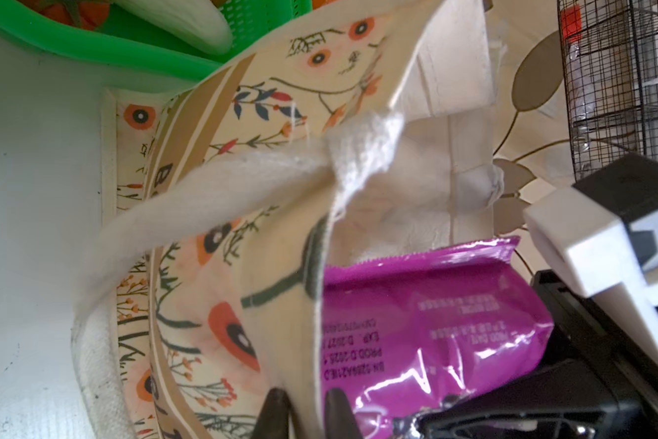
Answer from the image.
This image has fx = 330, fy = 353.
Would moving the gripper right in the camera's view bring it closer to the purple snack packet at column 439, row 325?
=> yes
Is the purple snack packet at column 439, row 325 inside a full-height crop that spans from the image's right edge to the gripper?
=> yes
